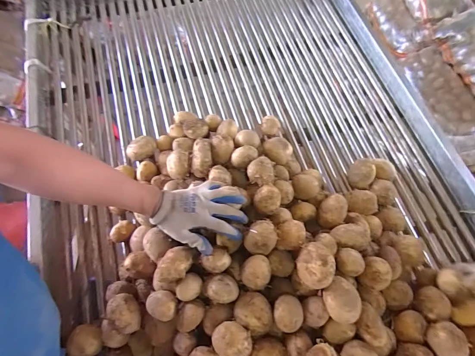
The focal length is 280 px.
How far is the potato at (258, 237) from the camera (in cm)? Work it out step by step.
Edges: (263, 219), (263, 255)
Actual span ≈ 6.6 cm
Span in the image = 255 − 219 = 36 px
Distance = focal length × actual span / span in the image = 280 × 6.6 / 36 = 51.3 cm
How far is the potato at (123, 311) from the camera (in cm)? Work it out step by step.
Edges: (124, 293), (125, 334)
Actual span ≈ 7.5 cm
Span in the image = √((125 − 124)² + (334 − 293)²) = 41 px
Distance = focal length × actual span / span in the image = 280 × 7.5 / 41 = 51.2 cm
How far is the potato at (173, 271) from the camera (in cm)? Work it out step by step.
Edges: (185, 246), (157, 290)
Actual span ≈ 9.6 cm
Span in the image = √((185 − 157)² + (290 − 246)²) = 52 px
Distance = focal length × actual span / span in the image = 280 × 9.6 / 52 = 51.7 cm
